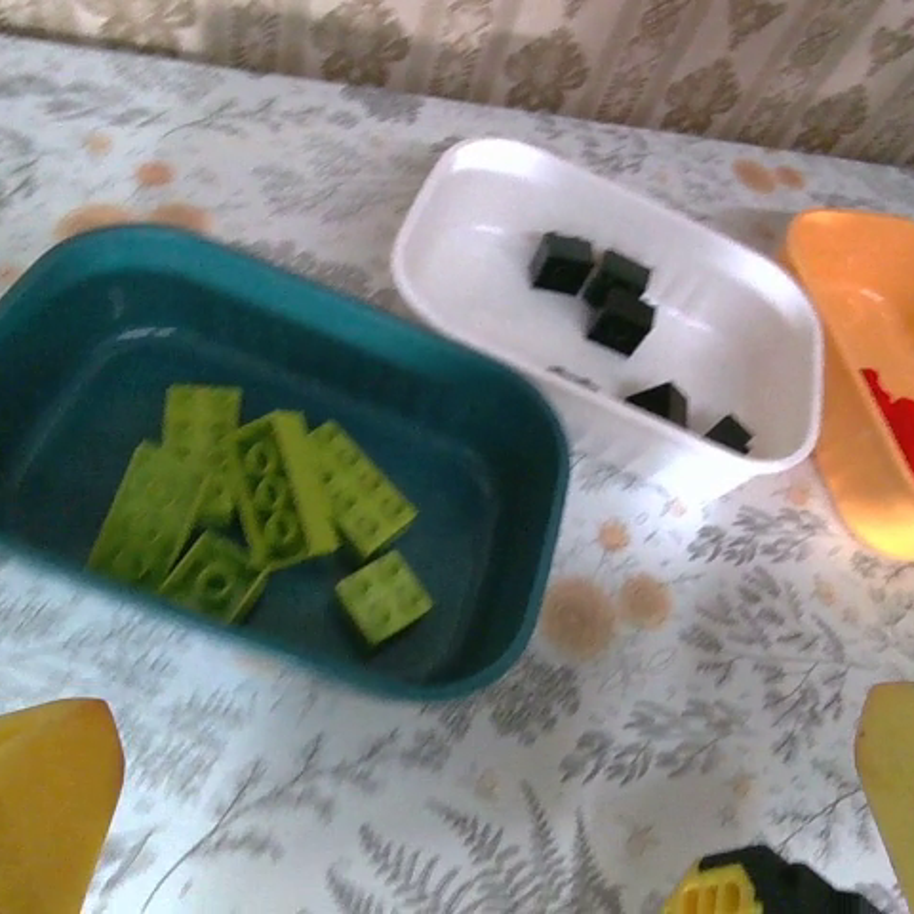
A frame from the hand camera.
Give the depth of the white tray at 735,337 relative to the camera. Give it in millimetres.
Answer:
Estimated at 486 mm.
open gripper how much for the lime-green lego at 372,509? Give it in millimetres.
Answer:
Close to 28 mm.
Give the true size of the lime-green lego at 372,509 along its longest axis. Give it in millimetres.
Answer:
Roughly 55 mm.
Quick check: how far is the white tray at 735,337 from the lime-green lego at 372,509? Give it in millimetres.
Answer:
I'd say 281 mm.
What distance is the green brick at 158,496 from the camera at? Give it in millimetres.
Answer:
It's about 304 mm away.
